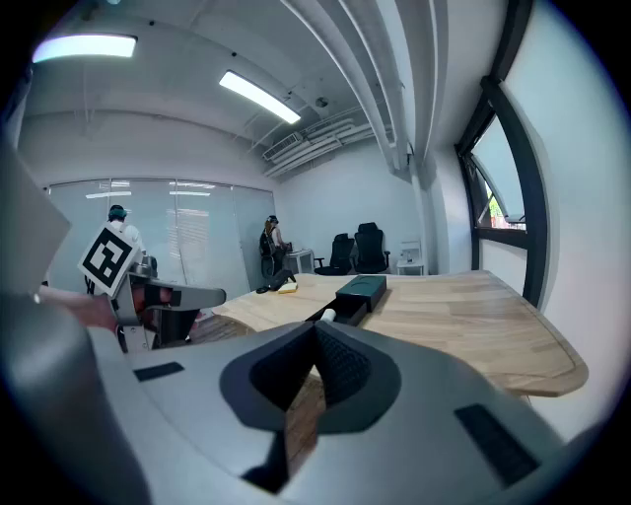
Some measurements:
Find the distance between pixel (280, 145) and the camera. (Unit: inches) 100.2
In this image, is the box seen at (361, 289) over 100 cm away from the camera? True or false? False.
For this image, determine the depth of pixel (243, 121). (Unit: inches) 82.1
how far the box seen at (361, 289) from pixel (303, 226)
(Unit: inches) 118.0
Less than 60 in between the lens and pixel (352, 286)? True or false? True.
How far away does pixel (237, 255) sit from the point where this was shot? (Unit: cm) 280.5
